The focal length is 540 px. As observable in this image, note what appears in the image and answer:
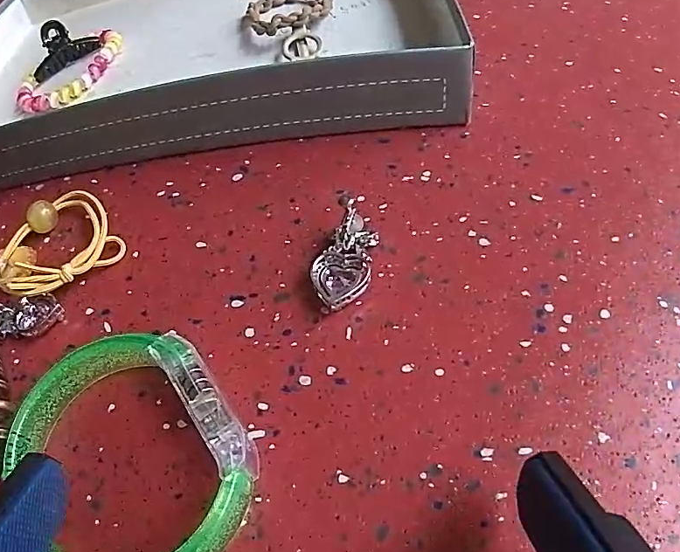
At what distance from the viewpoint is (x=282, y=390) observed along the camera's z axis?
14.9 centimetres

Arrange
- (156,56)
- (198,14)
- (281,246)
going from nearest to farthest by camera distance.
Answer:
1. (281,246)
2. (156,56)
3. (198,14)

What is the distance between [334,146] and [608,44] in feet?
0.55

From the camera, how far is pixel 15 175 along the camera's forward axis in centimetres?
21.2

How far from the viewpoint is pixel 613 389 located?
13.8 centimetres

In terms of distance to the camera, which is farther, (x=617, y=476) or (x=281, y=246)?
(x=281, y=246)

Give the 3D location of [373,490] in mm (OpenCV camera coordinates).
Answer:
(9, 55, 130)

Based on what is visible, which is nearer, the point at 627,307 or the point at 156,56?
the point at 627,307

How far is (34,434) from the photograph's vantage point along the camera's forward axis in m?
0.14

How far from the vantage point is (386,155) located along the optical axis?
0.20 m

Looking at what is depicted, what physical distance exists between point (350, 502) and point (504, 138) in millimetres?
147

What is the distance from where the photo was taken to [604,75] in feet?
0.74

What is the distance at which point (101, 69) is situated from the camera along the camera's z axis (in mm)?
256

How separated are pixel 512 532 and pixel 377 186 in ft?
0.41

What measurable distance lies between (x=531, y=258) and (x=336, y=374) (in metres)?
0.07

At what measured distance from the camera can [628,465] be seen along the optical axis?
124 millimetres

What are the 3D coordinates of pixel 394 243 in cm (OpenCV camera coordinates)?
(1.8, -1.1, 17.6)

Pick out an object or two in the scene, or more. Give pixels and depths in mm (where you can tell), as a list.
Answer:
- green bangle [139, 452]
- heart pendant [344, 269]: 165 mm
- yellow cord tie [60, 243]
- red speckled table [655, 234]: 168 mm
- grey tray [218, 120]: 200 mm
- braided bracelet [287, 11]
